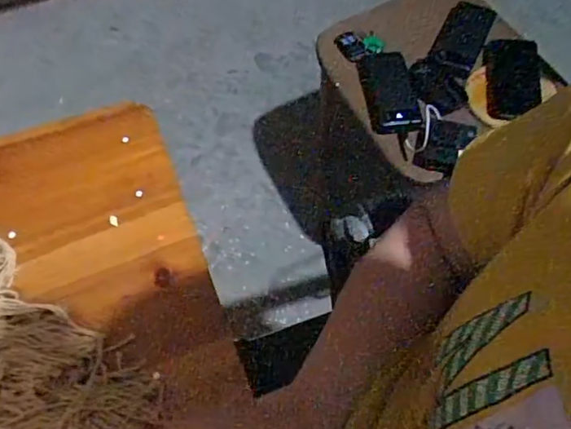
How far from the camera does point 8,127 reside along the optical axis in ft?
4.932

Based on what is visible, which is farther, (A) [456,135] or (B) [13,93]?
(B) [13,93]

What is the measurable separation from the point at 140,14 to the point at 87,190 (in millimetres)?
1114

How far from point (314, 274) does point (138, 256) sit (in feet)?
2.515

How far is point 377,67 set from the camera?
0.907m

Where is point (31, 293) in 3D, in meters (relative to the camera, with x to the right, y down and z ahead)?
(-0.196, 0.061, 0.406)

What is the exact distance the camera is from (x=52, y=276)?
41.3cm

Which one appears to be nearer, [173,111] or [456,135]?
[456,135]

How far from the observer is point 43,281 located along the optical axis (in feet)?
1.350

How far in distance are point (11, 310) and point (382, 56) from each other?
2.382 ft

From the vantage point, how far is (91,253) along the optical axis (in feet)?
1.400

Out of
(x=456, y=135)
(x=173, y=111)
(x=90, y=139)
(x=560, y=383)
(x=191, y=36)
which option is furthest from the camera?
(x=191, y=36)

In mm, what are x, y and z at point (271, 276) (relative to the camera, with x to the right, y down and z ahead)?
(-30, 135, 1160)

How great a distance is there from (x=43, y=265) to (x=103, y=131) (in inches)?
5.35

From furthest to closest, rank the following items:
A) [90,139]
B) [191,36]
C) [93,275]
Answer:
1. [191,36]
2. [90,139]
3. [93,275]

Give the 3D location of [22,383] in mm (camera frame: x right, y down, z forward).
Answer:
(-177, 114, 354)

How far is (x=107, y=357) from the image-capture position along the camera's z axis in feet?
1.258

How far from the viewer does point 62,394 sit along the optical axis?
0.354 metres

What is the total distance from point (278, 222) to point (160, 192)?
773 millimetres

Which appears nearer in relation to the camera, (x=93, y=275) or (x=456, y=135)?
(x=93, y=275)

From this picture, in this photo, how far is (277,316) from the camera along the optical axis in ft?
3.561

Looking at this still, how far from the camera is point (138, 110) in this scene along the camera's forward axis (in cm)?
49.5

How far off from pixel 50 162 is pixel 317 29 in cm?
119.1
